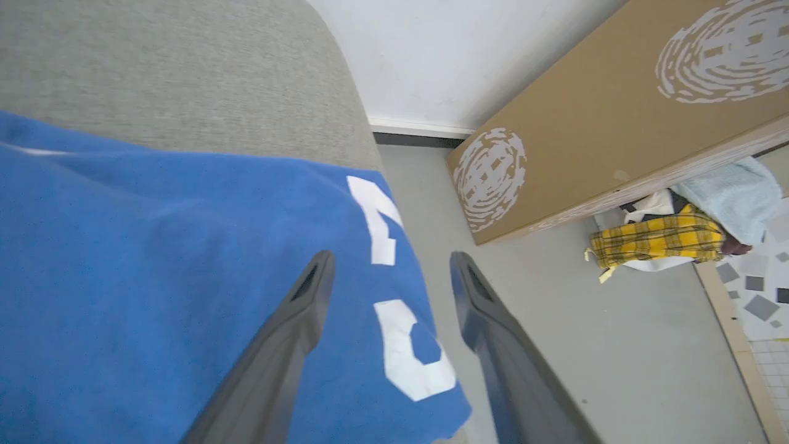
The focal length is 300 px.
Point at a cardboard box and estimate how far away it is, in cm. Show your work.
Location: (617, 117)
Edge pixels: (594, 30), (656, 181)
Apparent span = √((656 − 594)² + (181 − 30)²) = 163 px
Physical span ≈ 24.0 cm
Distance = focal length × physical span / apparent span = 300 × 24.0 / 163 = 44.2 cm
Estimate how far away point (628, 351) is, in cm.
83.0
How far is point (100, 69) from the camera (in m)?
0.152
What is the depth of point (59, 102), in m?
0.135
